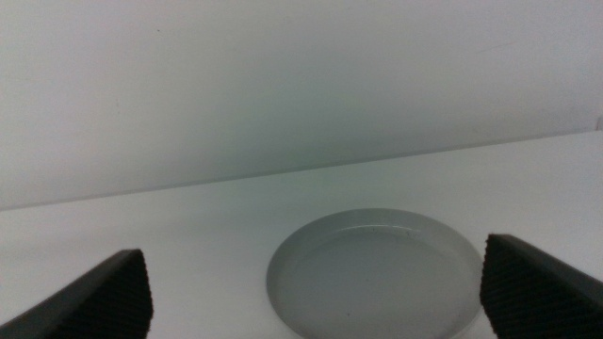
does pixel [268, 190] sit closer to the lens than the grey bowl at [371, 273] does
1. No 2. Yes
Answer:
1. No
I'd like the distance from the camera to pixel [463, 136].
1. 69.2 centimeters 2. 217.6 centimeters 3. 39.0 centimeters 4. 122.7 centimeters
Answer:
1. 69.2 centimeters
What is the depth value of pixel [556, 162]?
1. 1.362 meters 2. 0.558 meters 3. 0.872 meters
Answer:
2. 0.558 meters
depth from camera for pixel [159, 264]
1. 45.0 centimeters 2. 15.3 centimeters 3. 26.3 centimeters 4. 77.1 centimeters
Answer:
1. 45.0 centimeters
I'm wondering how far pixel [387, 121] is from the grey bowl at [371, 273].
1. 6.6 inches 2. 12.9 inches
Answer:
2. 12.9 inches
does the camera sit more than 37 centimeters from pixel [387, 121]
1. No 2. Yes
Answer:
2. Yes
